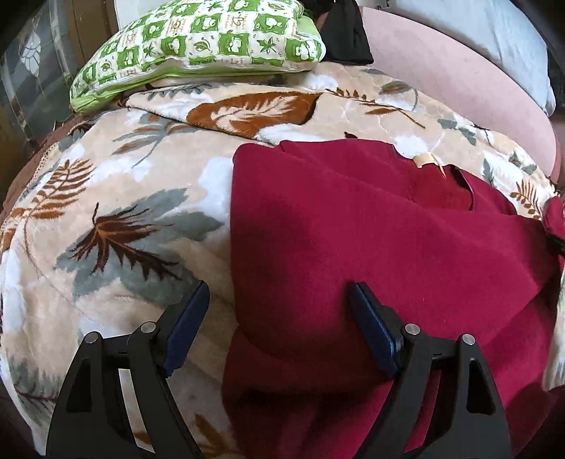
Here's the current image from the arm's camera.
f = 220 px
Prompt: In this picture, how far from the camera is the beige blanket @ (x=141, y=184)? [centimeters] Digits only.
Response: 17.6

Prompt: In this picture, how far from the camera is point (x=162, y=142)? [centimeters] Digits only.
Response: 21.1

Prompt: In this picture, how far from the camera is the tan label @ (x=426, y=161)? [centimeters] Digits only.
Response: 18.1

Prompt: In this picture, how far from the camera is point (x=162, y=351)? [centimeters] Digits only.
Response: 6.0

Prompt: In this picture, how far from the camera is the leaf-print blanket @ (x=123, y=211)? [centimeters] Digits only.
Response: 15.6

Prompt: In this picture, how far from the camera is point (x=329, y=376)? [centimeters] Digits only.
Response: 8.2

